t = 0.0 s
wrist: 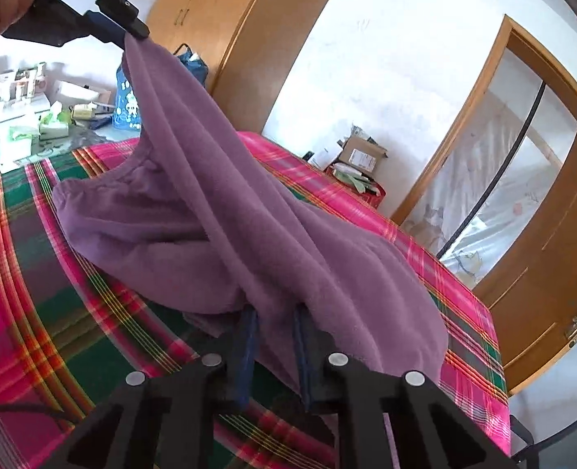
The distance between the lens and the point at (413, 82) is 102 cm.
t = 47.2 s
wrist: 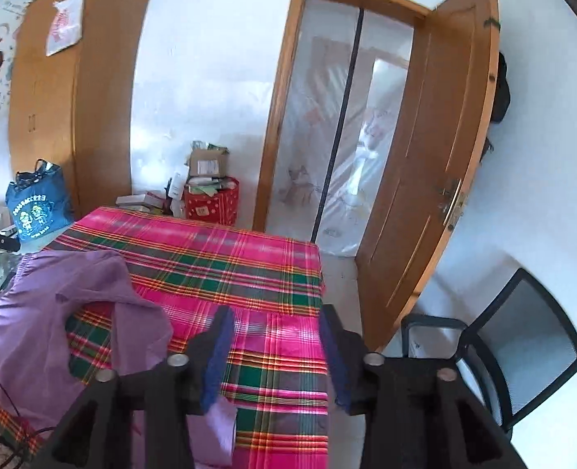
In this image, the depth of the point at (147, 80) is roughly 122 cm.
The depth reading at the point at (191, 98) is 129 cm.
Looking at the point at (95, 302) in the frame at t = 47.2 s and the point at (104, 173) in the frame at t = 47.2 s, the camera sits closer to the point at (95, 302) in the frame at t = 47.2 s.
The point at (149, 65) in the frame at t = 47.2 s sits 116 cm from the camera.
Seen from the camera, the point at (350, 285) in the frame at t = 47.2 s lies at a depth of 175 cm.
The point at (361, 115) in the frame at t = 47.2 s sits 157 cm from the camera.
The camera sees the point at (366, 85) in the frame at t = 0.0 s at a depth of 114 cm.
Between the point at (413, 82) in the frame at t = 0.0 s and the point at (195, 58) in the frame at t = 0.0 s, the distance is 104 cm.
